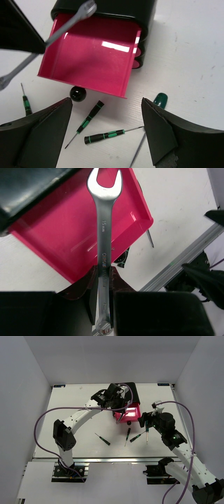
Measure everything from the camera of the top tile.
How far is the wrench at pixel (52,38) from me, looking through this camera? Round it. Spell it out. Eight inches.
The wrench at pixel (52,38) sideways from the fingers: how far? Round it. Spell it out. Left three inches.
